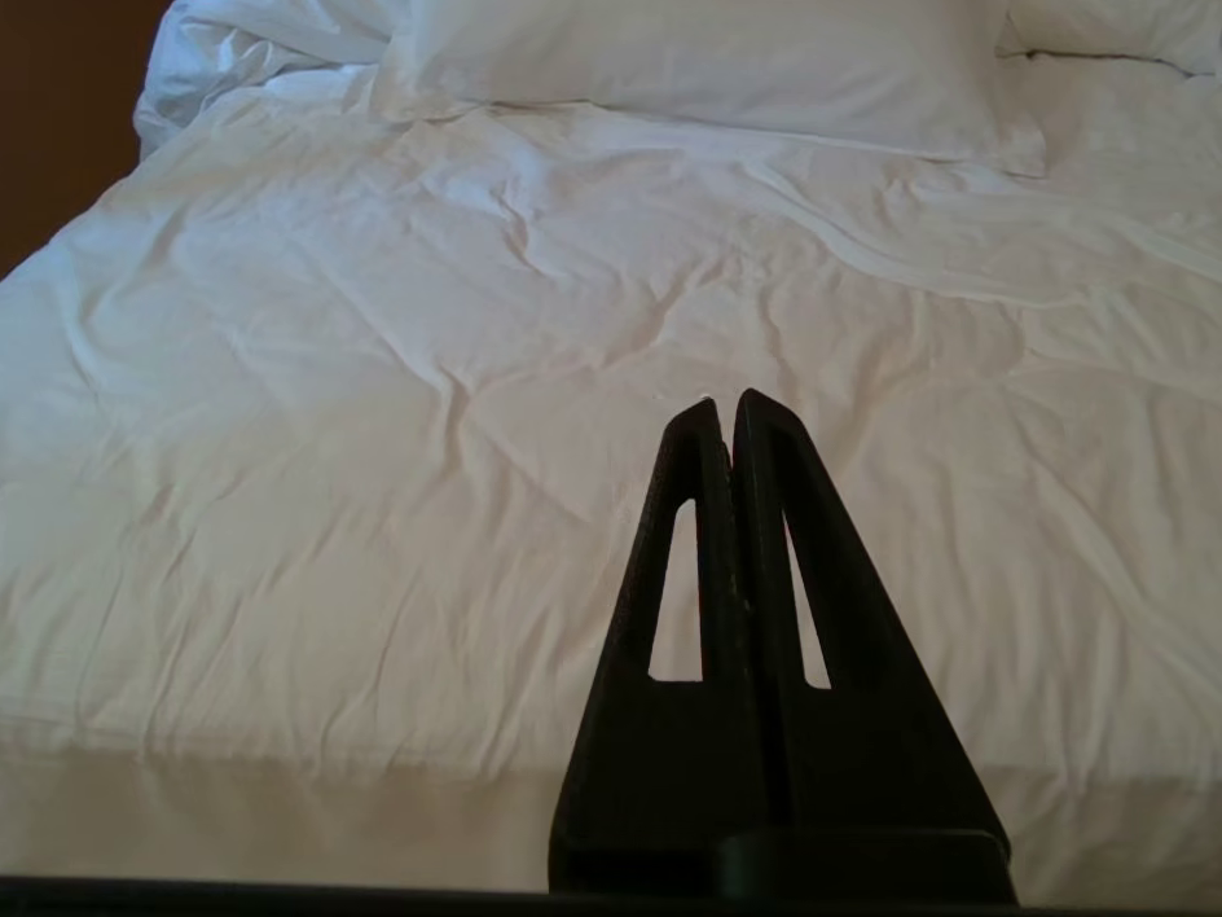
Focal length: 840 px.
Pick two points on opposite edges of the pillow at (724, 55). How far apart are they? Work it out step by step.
Physical size ~ 72.1 cm
Endpoints: (413, 28), (1001, 79)
Size in pixels = sqrt((1001 - 413)**2 + (79 - 28)**2) = 590 px
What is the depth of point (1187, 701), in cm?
44.8
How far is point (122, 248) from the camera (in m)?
0.828
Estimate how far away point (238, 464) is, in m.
0.593
